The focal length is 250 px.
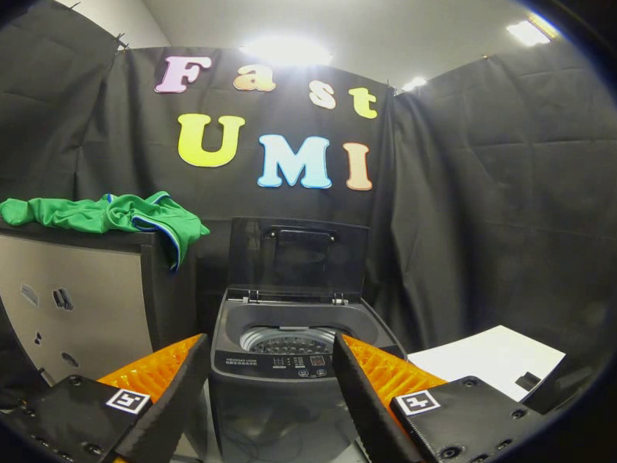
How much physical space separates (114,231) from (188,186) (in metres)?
0.864

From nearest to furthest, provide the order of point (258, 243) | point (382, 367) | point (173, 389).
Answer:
point (173, 389) → point (382, 367) → point (258, 243)

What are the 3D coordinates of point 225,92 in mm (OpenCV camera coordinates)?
(-406, -833, 1066)

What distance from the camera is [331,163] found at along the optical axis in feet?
4.097

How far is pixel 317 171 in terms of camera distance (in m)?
1.224

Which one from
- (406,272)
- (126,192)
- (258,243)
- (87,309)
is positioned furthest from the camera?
(406,272)

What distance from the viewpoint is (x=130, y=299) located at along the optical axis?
24.9cm

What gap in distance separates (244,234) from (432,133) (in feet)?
3.607

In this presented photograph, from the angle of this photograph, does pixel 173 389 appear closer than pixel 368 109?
Yes

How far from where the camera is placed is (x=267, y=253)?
0.623 m

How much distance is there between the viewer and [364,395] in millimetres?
82

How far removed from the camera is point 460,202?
95.9 cm

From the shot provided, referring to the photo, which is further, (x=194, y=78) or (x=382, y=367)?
(x=194, y=78)

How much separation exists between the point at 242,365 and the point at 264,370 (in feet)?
0.134

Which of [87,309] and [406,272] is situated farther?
[406,272]

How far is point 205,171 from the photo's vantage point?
3.458 ft

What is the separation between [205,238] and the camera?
1046 mm

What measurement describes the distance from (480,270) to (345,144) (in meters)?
0.976

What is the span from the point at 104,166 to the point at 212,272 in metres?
0.766

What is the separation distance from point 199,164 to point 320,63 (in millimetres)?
1069

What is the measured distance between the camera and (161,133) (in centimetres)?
93.7

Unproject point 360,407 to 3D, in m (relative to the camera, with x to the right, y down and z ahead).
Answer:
(0.026, 0.087, 0.082)

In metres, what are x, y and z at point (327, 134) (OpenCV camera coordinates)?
(0.111, -0.590, 1.245)
